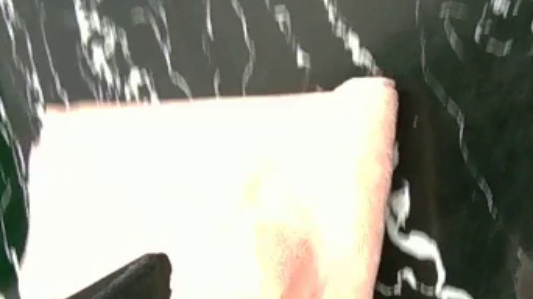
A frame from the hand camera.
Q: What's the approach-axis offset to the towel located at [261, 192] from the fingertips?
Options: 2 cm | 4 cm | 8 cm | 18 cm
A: 18 cm
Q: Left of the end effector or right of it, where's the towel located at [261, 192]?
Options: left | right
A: left
